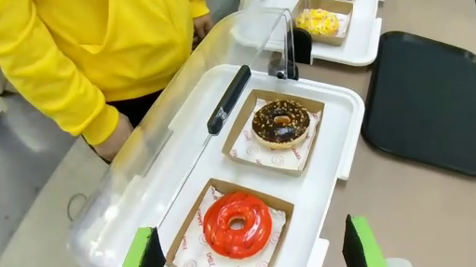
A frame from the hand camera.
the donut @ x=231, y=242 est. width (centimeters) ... 9.0
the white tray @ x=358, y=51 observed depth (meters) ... 0.659
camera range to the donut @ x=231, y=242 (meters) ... 0.411
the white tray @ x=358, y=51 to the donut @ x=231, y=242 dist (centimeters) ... 47.7
